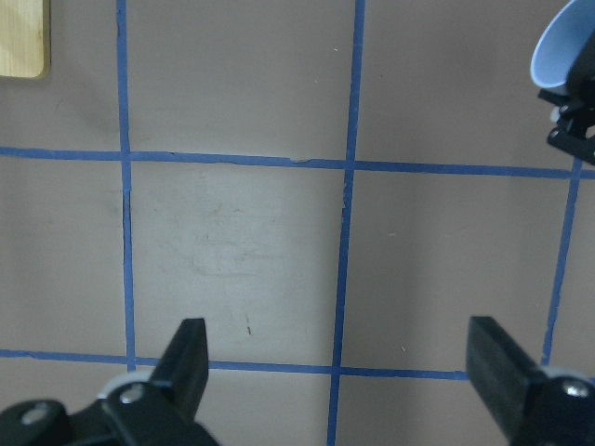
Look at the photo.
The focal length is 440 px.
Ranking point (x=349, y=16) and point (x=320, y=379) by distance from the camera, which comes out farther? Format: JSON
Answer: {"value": "point (x=320, y=379)"}
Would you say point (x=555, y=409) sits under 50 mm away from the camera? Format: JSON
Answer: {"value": false}
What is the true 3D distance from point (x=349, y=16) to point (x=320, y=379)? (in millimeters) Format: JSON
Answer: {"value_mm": 397}
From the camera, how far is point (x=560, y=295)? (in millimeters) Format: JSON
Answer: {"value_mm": 483}
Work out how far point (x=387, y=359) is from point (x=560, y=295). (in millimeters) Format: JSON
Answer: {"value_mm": 205}
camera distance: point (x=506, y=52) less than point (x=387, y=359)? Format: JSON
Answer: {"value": true}
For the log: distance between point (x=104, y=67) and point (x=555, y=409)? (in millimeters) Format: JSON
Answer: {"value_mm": 481}
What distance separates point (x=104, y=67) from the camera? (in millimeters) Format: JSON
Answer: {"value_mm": 445}
